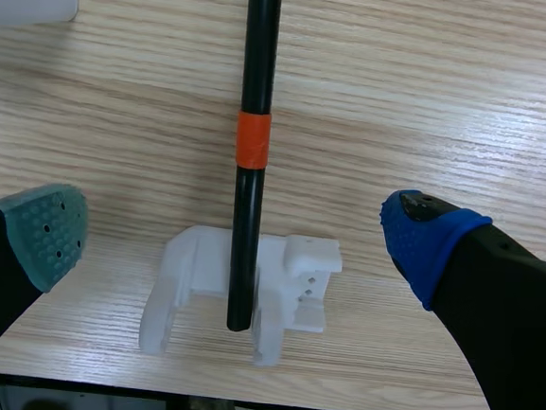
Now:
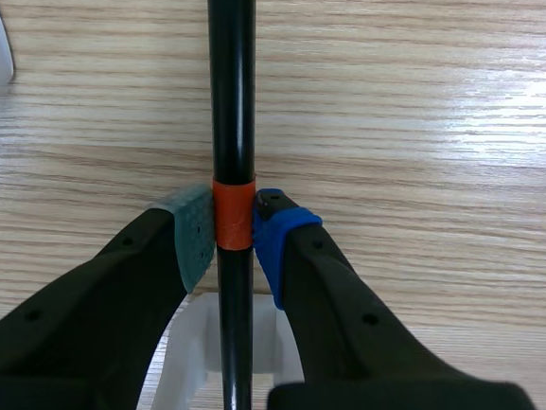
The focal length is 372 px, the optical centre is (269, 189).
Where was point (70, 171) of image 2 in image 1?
[102, 102]
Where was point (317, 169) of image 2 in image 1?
[302, 123]
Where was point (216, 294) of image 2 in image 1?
[205, 226]
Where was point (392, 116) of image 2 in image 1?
[362, 86]
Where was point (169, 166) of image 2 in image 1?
[186, 106]
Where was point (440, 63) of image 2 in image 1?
[400, 49]
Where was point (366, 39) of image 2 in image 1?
[349, 23]
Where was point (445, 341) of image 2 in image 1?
[391, 292]
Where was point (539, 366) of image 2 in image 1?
hidden
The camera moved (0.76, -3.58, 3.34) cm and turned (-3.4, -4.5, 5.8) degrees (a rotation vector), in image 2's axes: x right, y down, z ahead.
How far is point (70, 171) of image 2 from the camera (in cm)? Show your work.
Match in image 1: (102, 102)
Lens distortion: small
Without the rotation = (102, 102) rotated by (3.4, 4.5, -5.8) degrees = (125, 97)
Shift in y = 97 − 171 = -74 px
Pixels from centre = 97 − 189 = -92 px
Depth = (focal length × move down − pixels from centre × move ahead) / shift = (372 × (-3.58) − (-92) × 3.34) / (-74) = (-1331.76 − (-307.28)) / (-74) = -1024.48 / (-74) = 13.8 cm
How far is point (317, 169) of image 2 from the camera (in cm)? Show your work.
Match in image 1: (302, 123)
Lens distortion: small
Without the rotation = (302, 123) rotated by (3.4, 4.5, -5.8) degrees = (324, 95)
Shift in y = 95 − 169 = -74 px
Pixels from centre = 95 − 189 = -94 px
Depth = (focal length × move down − pixels from centre × move ahead) / shift = (372 × (-3.58) − (-94) × 3.34) / (-74) = (-1331.76 − (-313.96)) / (-74) = -1017.8 / (-74) = 13.8 cm
